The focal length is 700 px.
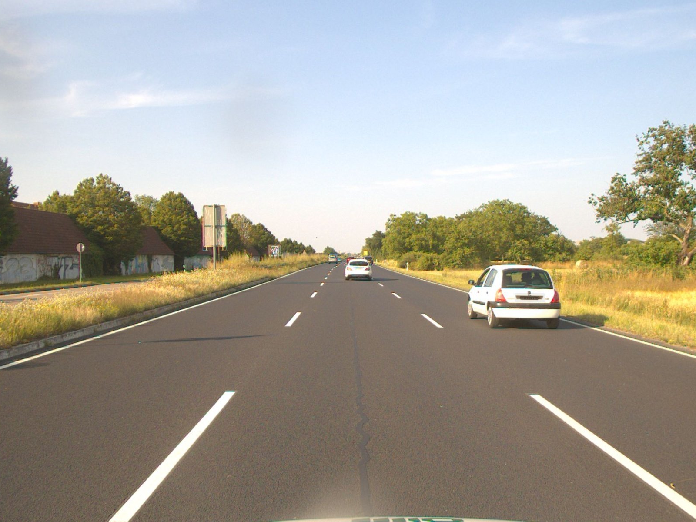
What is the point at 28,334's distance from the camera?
38.9 feet

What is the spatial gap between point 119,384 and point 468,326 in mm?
9443

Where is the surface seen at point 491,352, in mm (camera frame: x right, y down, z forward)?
(2414, 1469, 11742)

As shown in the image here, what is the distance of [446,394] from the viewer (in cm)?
809

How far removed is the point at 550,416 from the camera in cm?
690

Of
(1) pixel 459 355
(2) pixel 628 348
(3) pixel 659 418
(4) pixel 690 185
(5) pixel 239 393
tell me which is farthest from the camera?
(4) pixel 690 185

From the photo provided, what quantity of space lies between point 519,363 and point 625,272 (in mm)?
27986

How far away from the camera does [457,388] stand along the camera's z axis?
8510 millimetres

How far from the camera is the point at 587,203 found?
40944 millimetres

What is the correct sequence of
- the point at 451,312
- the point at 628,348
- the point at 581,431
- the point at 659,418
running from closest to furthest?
the point at 581,431
the point at 659,418
the point at 628,348
the point at 451,312

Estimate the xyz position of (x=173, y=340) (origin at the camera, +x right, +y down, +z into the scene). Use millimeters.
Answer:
(-3309, 1433, 13430)

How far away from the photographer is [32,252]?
2418 inches

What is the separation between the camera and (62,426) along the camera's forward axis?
6.58 meters

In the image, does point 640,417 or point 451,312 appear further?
point 451,312

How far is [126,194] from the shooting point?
79.1 m

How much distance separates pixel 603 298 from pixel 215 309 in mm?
15054

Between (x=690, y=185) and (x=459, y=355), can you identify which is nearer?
(x=459, y=355)

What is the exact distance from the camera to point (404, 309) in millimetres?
21601

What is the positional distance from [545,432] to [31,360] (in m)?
7.86

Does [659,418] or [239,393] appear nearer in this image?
[659,418]

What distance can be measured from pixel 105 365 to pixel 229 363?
1.78 m

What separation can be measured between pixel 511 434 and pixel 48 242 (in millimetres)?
66899

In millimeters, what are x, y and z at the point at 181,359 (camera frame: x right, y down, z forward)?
(-2564, 1440, 10895)
